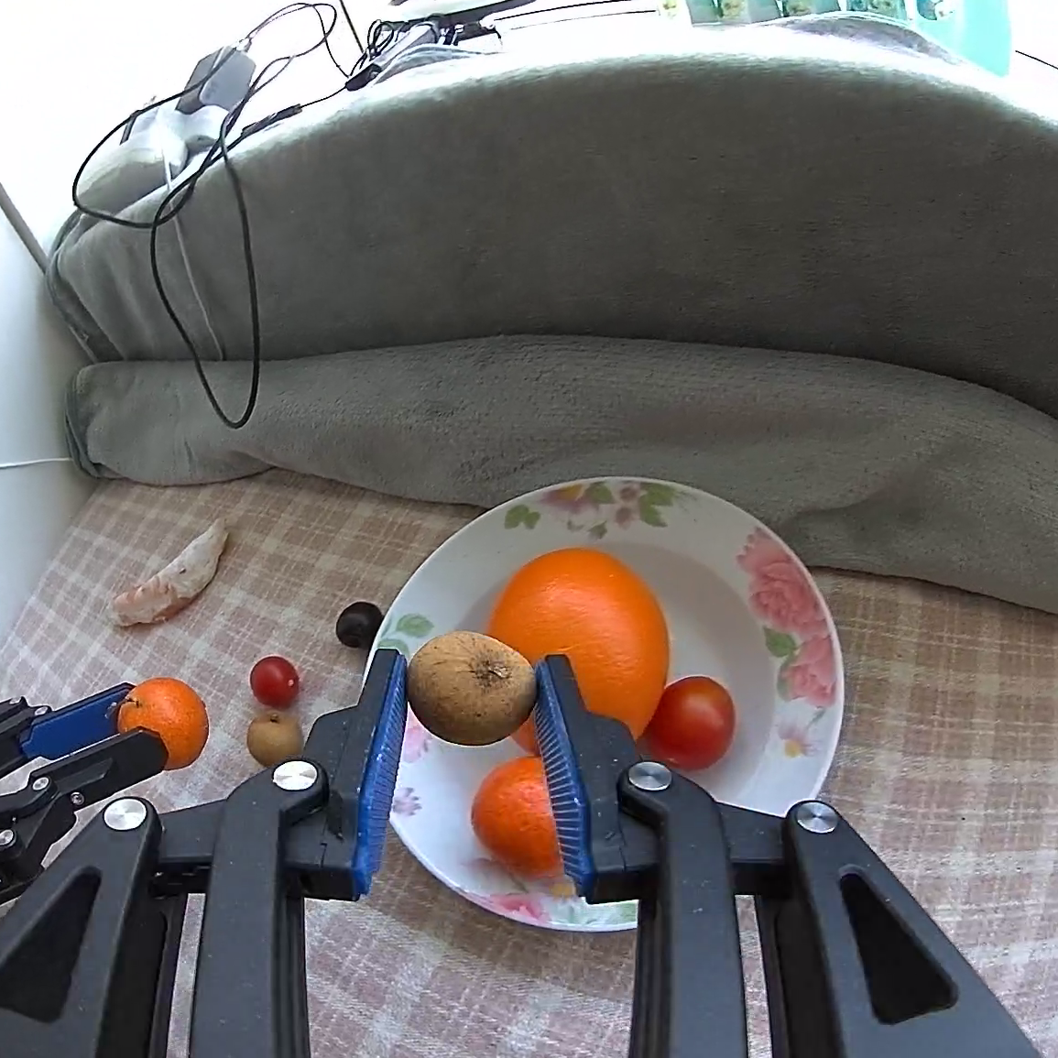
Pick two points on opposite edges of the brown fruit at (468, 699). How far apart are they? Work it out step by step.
Real size ~ 2.5 cm
Edges: (460, 745), (480, 633)
Apparent size = sqrt((480 - 460)**2 + (745 - 633)**2) = 114 px
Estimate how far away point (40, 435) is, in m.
0.419
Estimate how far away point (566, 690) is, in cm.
10.6
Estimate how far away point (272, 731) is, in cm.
22.5
